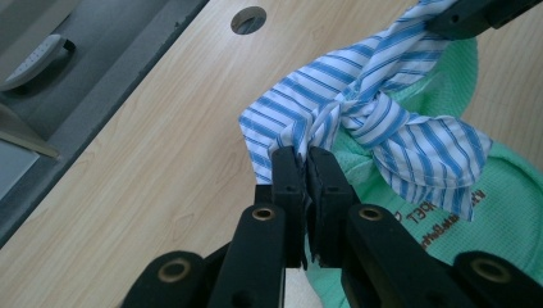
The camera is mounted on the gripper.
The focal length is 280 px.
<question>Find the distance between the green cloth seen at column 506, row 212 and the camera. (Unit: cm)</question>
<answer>About 20.2 cm.</answer>
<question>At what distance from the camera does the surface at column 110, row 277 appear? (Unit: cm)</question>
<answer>About 27.2 cm.</answer>
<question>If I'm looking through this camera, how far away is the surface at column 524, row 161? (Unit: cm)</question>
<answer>About 20.9 cm.</answer>
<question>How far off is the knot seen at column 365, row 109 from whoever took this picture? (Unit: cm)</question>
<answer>About 10.6 cm.</answer>
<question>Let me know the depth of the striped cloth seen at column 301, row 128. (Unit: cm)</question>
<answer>About 10.8 cm.</answer>
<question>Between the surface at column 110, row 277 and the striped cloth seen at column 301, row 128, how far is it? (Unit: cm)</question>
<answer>About 27.1 cm.</answer>
